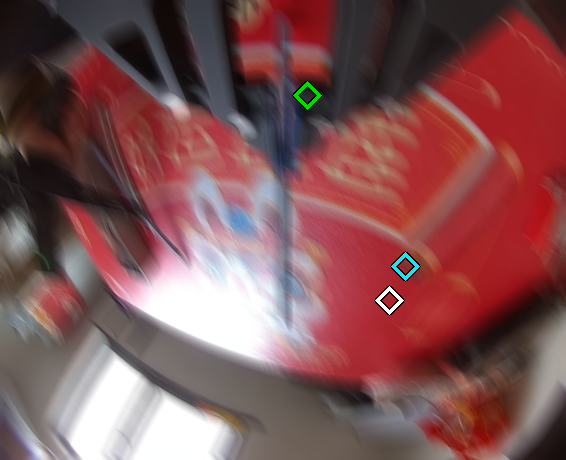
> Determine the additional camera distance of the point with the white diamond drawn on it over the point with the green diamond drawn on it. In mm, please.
183 mm.
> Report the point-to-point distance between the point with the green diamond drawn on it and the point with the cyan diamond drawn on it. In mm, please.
212 mm.
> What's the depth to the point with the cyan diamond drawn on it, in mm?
210 mm.
